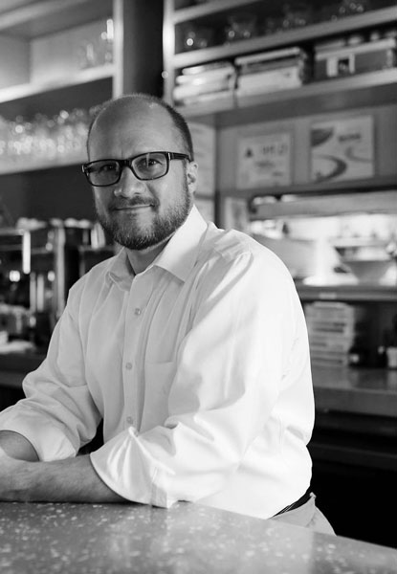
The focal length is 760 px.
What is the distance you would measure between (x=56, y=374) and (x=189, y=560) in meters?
0.83

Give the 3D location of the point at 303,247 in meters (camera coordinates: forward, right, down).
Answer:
(3.33, 0.46, -0.17)

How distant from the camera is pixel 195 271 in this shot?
4.85 feet

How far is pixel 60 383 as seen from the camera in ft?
5.33

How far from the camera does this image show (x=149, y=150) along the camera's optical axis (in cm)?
149

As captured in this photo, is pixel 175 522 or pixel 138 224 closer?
pixel 175 522

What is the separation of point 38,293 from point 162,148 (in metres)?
2.68

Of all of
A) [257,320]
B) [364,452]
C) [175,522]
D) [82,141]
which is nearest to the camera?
[175,522]

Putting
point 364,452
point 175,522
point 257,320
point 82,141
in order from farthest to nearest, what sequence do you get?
point 82,141, point 364,452, point 257,320, point 175,522

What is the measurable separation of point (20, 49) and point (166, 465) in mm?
3986

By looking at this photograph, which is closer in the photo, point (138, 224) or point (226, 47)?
point (138, 224)

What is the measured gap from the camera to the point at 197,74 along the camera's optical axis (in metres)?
3.36

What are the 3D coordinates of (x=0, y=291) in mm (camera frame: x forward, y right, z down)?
(4465, -1169, 25)

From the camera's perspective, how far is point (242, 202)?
11.8 ft

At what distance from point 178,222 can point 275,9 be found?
211 centimetres

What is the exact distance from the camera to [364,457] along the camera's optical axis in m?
2.54

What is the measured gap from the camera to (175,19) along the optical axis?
3432 millimetres

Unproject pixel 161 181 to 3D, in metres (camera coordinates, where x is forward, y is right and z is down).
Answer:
(1.53, -0.08, -0.21)

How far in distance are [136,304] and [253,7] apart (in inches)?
86.9

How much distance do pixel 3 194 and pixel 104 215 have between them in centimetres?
325

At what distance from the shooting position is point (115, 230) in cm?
156

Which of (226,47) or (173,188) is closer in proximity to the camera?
(173,188)

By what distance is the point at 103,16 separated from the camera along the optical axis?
418 centimetres
